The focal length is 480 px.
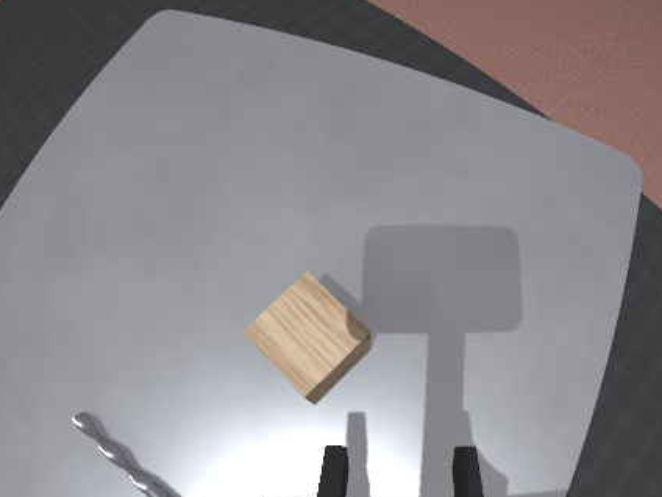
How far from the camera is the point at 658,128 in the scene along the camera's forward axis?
104.7 cm

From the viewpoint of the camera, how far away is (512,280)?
202 millimetres

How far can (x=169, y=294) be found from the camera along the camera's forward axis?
0.21 m

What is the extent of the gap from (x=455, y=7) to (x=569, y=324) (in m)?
1.33

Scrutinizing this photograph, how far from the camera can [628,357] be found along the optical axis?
183mm

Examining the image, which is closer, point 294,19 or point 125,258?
point 125,258

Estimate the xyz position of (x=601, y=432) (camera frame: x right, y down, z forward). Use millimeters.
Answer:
(116, 80, 171)

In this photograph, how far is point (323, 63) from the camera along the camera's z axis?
0.26 metres

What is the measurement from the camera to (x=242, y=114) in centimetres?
25.1

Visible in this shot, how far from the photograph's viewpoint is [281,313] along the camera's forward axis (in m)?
0.17

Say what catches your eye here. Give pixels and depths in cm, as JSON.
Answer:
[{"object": "cube", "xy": [309, 338], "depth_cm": 16.6}]

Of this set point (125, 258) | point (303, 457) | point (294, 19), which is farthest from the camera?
point (294, 19)

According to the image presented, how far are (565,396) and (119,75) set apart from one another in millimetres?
311

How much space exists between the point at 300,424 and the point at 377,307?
2.34 inches

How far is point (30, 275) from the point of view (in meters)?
0.22

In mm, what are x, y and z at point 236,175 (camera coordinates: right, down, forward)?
(-48, -36, 235)

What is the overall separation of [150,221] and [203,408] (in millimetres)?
97
